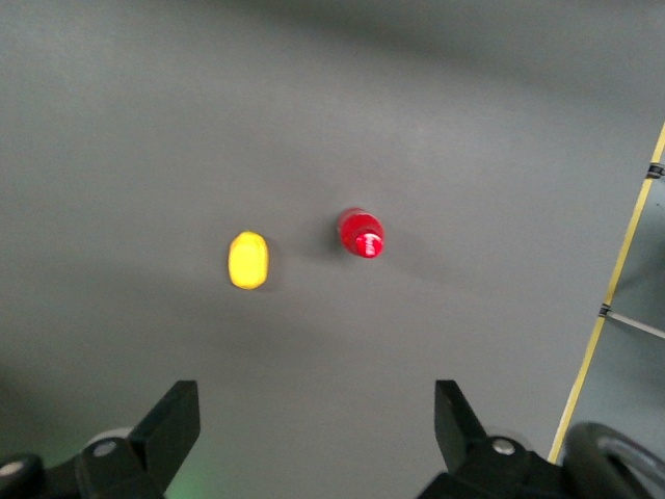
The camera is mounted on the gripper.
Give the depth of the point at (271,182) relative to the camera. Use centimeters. Depth: 55.8 cm.
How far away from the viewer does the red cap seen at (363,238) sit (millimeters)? The red cap seen at (363,238) sits about 397 mm away.
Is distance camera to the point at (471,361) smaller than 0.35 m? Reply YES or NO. NO.
